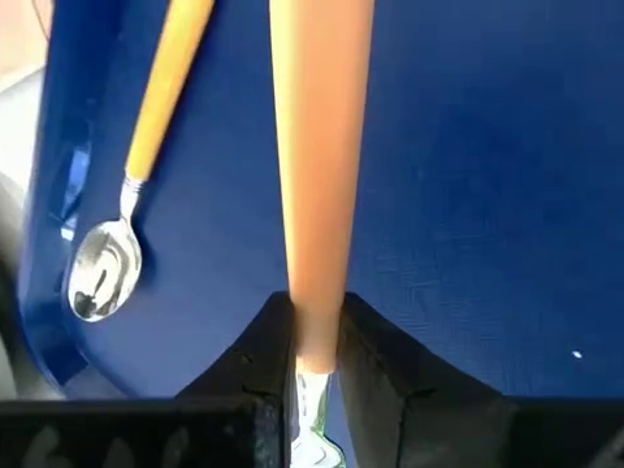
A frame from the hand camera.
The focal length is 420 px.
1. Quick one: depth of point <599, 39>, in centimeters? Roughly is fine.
approx. 11 centimeters
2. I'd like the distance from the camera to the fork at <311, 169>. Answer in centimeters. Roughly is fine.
approx. 6 centimeters
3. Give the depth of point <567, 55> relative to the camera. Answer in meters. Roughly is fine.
approx. 0.12 meters
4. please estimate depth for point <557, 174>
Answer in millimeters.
approx. 127 millimeters
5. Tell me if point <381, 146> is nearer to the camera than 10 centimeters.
no
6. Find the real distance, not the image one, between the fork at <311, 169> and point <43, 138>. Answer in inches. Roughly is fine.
approx. 7 inches
